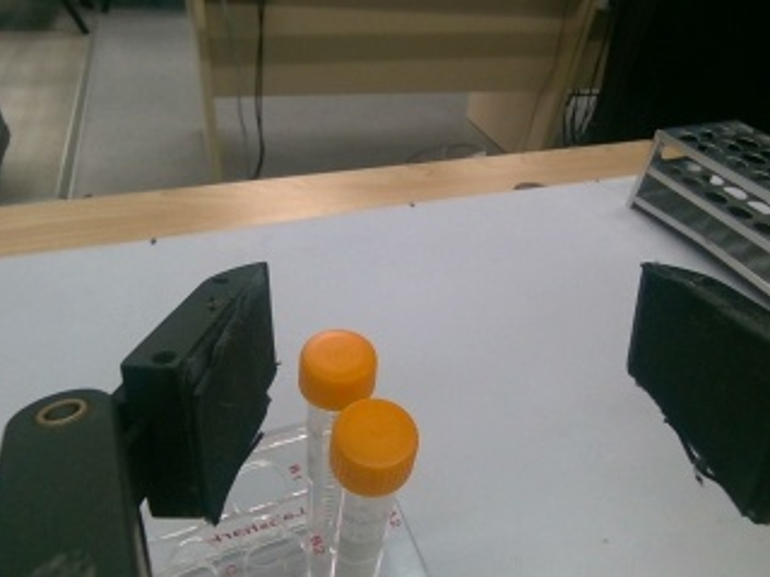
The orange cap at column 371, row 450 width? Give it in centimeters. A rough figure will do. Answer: 2 cm
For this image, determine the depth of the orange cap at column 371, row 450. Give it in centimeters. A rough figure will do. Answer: 12 cm
